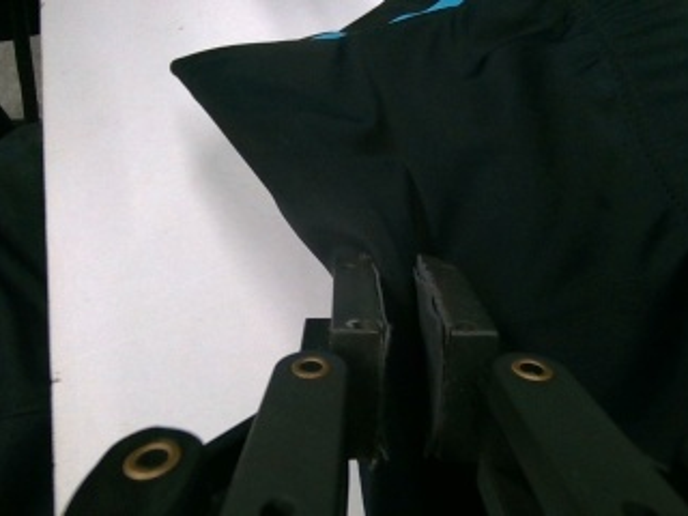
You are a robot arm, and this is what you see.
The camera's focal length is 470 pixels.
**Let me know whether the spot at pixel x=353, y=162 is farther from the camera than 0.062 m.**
Yes.

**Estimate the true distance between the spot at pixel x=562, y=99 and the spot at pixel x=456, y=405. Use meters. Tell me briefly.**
Close to 0.103 m.

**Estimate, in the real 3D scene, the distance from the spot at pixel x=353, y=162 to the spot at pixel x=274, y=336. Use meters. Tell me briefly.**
Around 0.058 m.

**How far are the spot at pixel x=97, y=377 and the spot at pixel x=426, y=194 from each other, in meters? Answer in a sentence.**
They're about 0.116 m apart.

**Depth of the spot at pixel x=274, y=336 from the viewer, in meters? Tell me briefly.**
Somewhere near 0.144 m.

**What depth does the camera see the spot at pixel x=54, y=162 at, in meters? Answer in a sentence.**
The depth is 0.191 m.

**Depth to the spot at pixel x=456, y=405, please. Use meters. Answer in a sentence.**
The depth is 0.072 m.

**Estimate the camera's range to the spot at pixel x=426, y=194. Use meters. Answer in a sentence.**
It's 0.118 m away.

